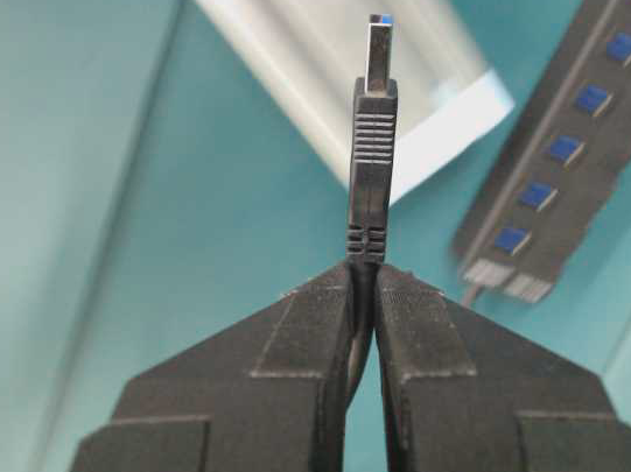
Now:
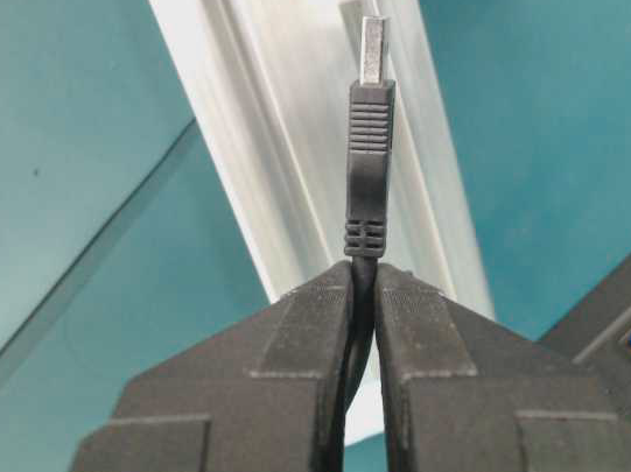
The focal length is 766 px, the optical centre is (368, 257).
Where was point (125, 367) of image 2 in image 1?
[201, 209]
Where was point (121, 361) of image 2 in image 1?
[197, 205]
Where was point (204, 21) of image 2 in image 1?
out of view
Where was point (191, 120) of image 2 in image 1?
out of view
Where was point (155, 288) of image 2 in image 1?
[201, 137]
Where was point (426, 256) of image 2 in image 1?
[401, 39]
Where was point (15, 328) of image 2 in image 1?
[109, 200]
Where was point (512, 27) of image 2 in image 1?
out of view
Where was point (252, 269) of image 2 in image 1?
[271, 99]
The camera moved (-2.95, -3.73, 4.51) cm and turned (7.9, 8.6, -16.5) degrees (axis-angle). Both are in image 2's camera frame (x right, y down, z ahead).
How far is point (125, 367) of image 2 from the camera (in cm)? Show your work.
Match in image 1: (201, 209)
Lens distortion: small
Without the rotation = (201, 209) rotated by (-7.9, -8.6, 16.5) degrees = (84, 249)
Parallax in y = 249 - 367 = -118 px
Pixels from centre = 249 - 257 = -8 px
Depth = (focal length · move down - pixels from centre · move ahead) / parallax = (766 · (-3.73) - (-8) · 4.51) / (-118) = (-2857.18 - (-36.08)) / (-118) = -2821.1 / (-118) = 23.9 cm
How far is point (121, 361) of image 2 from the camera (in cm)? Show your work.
Match in image 1: (197, 205)
Lens distortion: small
Without the rotation = (197, 205) rotated by (-7.9, -8.6, 16.5) degrees = (81, 244)
Parallax in y = 244 - 361 = -117 px
Pixels from centre = 244 - 257 = -13 px
Depth = (focal length · move down - pixels from centre · move ahead) / parallax = (766 · (-3.73) - (-13) · 4.51) / (-117) = (-2857.18 - (-58.63)) / (-117) = -2798.55 / (-117) = 23.9 cm
